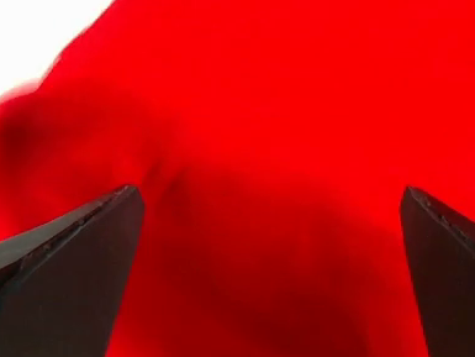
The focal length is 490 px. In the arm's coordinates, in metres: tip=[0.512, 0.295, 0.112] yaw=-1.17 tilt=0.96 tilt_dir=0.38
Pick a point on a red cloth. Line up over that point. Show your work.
Red cloth: at (323, 43)
Going straight down, the gripper lands at: (270, 192)
Error right in the image ≈ 0.025 m
Error up in the image ≈ 0.073 m
Image right, in the arm's axes = (cos(yaw), sin(yaw)) = (cos(-1.17), sin(-1.17)) = (0.390, -0.921)
Image up, in the arm's axes = (-sin(yaw), cos(yaw)) = (0.921, 0.390)
Move = error right × image right + error up × image up = 0.025 × (0.390, -0.921) + 0.073 × (0.921, 0.390) = (0.077, 0.005) m
New position = tip + move = (0.512, 0.295) + (0.077, 0.005) = (0.589, 0.300) m
Length of the move = √(0.077² + 0.005²) = 0.077 m
Already lined up (within 0.02 m)? 0.077 ≥ 0.02, so no
